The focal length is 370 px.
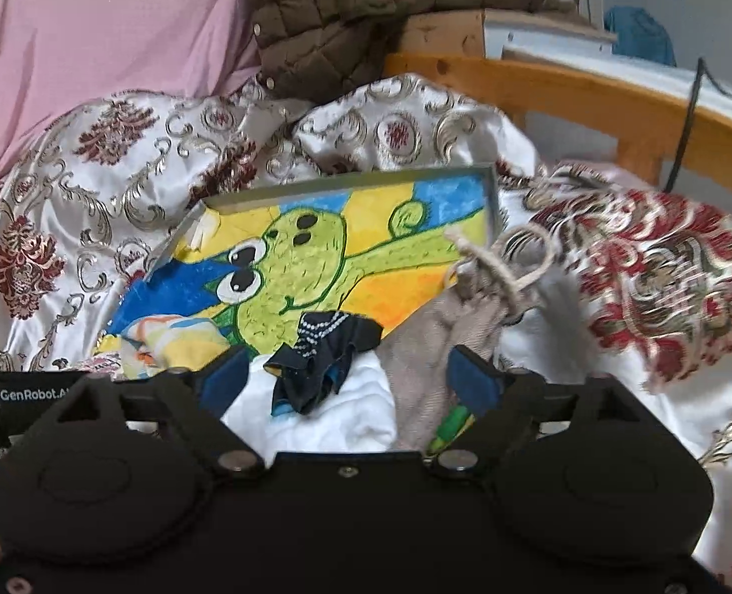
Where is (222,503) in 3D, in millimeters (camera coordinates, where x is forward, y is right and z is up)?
(47, -21, -31)

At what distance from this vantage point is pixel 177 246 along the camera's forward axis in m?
0.52

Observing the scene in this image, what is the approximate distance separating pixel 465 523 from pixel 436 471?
0.01 metres

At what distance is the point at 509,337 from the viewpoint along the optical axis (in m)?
0.25

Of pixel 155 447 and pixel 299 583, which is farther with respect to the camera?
pixel 155 447

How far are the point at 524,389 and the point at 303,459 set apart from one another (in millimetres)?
57

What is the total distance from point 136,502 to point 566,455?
7.1 centimetres

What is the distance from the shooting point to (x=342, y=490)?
5.1cm

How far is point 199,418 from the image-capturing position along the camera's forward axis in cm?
7.0

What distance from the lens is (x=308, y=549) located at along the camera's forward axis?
0.04 metres

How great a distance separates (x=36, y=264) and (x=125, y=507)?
26.08 inches

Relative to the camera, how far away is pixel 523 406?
0.255ft

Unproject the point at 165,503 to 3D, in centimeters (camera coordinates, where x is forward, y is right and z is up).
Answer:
(4.3, -2.9, -3.1)

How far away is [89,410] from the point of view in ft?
0.24

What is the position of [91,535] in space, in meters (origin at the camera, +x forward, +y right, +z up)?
(0.035, -0.040, -0.036)

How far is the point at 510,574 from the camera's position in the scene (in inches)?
1.45

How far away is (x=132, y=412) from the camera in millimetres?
78

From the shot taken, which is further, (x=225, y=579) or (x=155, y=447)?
(x=155, y=447)

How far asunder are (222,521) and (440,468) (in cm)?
3.5

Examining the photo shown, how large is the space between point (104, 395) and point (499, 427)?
0.09 meters
